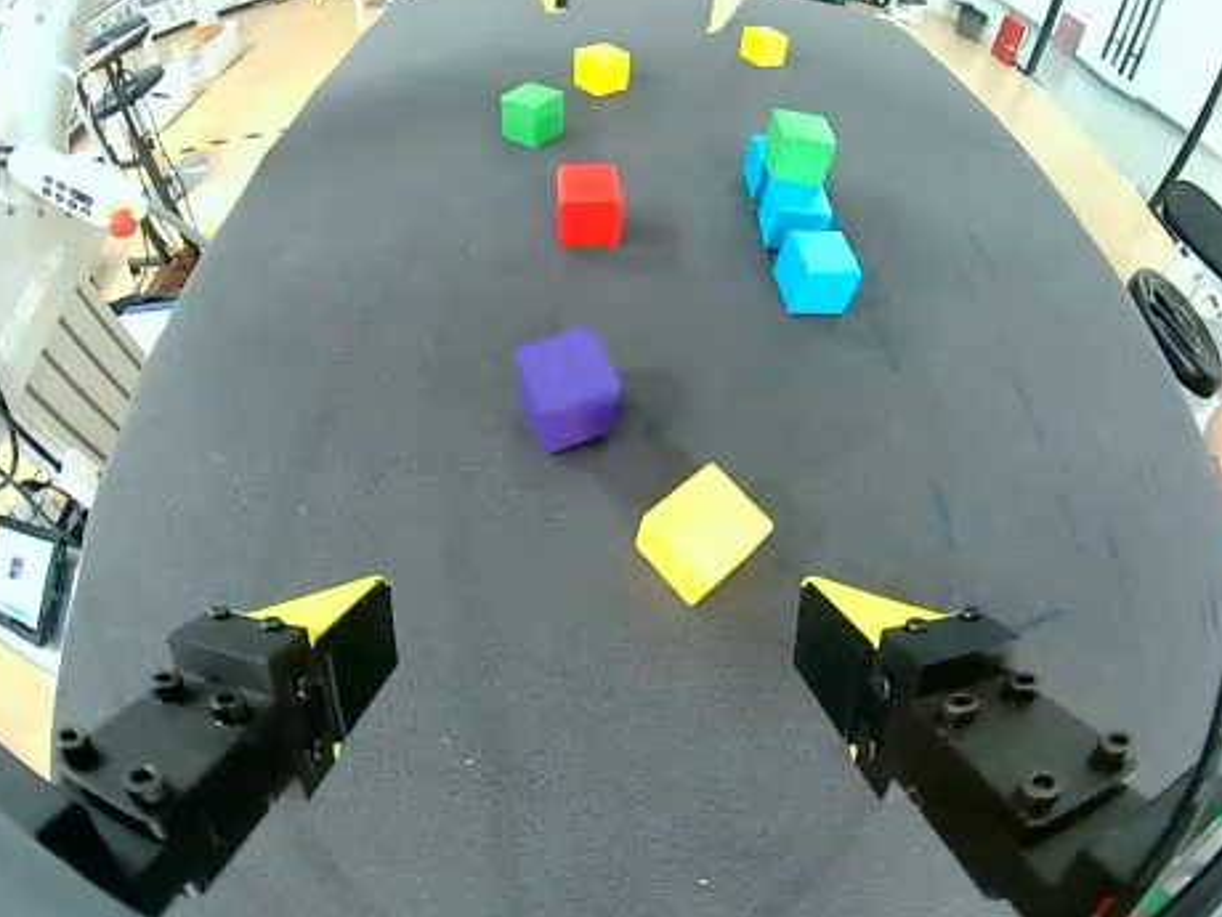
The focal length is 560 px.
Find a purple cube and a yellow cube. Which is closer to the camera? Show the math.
Purple cube: pixel (572, 384), depth ≈ 19.2 cm
Yellow cube: pixel (707, 527), depth ≈ 16.5 cm
Compare the depths: 16.5 < 19.2
Closer to the camera: yellow cube
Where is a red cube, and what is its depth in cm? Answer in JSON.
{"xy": [588, 190], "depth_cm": 25.6}
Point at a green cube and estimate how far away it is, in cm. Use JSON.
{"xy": [800, 136], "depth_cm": 25.0}
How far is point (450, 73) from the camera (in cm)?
39.3
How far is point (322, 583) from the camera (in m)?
0.175
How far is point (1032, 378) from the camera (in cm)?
24.7
